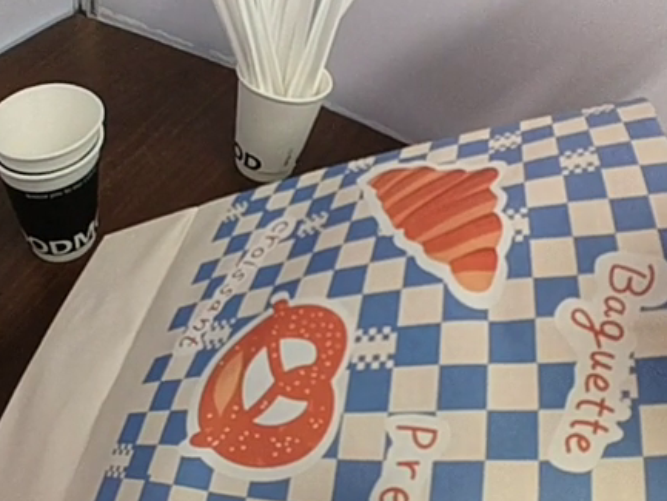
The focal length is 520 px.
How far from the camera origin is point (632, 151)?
158 mm

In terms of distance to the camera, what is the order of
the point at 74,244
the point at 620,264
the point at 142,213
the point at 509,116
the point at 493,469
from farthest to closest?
the point at 509,116 > the point at 142,213 > the point at 74,244 > the point at 620,264 > the point at 493,469

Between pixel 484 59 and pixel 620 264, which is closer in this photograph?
pixel 620 264

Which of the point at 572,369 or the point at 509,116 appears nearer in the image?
the point at 572,369

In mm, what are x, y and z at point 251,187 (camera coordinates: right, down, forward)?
(-81, -63, 507)

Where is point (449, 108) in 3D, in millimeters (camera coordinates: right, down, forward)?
(147, -182, 637)

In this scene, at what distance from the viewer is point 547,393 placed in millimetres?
116

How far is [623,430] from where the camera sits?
0.324 ft

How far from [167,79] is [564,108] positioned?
19.20 inches

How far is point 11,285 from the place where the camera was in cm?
36.5

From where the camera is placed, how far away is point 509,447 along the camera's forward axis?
0.112m

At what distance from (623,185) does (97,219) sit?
0.393 metres

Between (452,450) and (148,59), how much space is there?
2.096ft

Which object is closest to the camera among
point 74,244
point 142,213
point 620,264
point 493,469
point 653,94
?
point 493,469

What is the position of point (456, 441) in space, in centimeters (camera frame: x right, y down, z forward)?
(3.1, 4.7, 12.1)

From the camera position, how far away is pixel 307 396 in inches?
6.17

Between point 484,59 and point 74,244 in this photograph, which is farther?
point 484,59

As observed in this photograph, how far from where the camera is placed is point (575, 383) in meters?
0.115

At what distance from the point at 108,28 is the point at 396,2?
1.317 ft

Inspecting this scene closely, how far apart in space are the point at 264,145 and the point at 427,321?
35.6 centimetres

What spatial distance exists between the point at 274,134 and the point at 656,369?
403mm

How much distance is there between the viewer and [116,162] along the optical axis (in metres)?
0.481

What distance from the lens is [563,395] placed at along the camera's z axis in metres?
0.114
